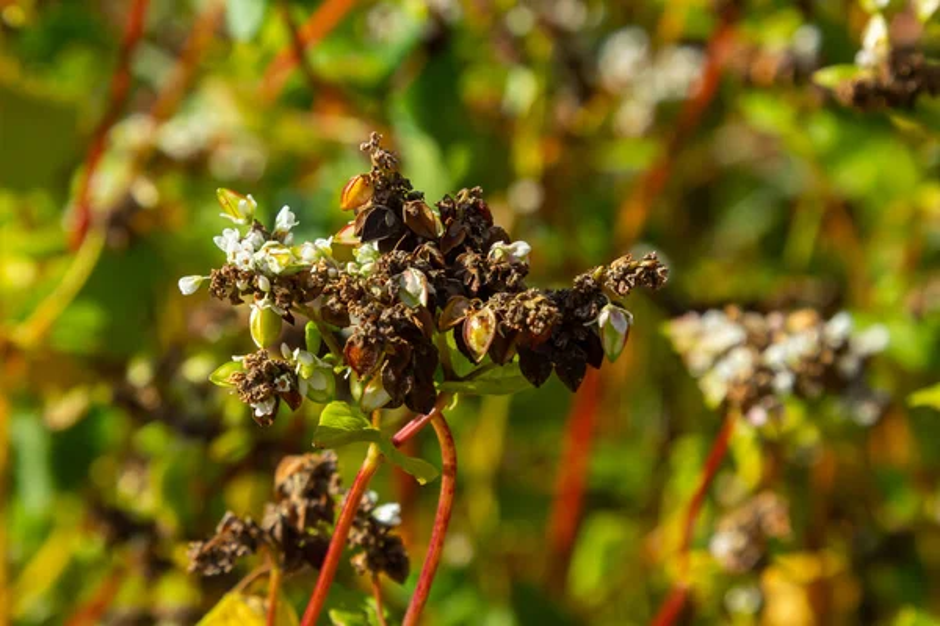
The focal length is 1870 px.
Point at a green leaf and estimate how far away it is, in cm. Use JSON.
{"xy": [364, 432], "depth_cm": 20.1}
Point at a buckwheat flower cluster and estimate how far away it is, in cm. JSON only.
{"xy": [406, 298], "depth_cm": 19.4}
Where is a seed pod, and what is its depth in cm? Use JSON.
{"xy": [614, 329], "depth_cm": 19.7}
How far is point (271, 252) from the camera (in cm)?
19.8
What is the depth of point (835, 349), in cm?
28.7
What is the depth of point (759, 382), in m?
0.274
